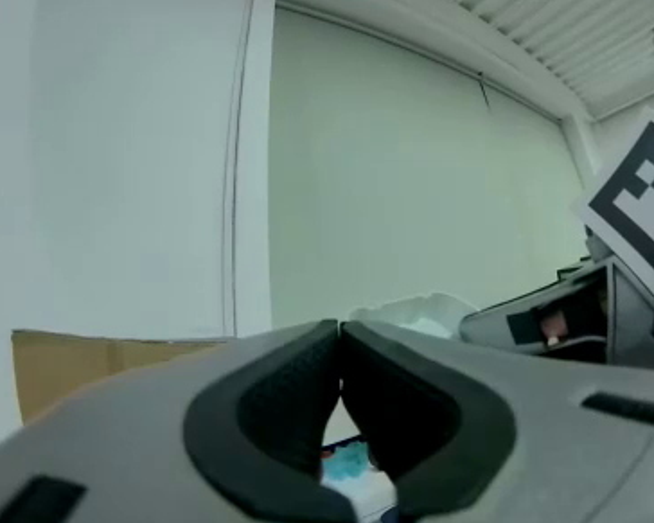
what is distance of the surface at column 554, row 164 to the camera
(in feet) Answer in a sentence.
The surface at column 554, row 164 has a depth from the camera of 8 ft.
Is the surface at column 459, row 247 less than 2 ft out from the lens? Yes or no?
No
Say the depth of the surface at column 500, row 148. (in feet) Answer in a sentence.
From where the picture was taken, the surface at column 500, row 148 is about 6 ft away.
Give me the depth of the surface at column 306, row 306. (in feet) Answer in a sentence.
The camera is separated from the surface at column 306, row 306 by 3 ft.
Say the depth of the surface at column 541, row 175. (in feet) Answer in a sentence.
The estimated depth of the surface at column 541, row 175 from the camera is 7 ft.
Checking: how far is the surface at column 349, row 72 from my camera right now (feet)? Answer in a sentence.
The depth of the surface at column 349, row 72 is 4 ft.
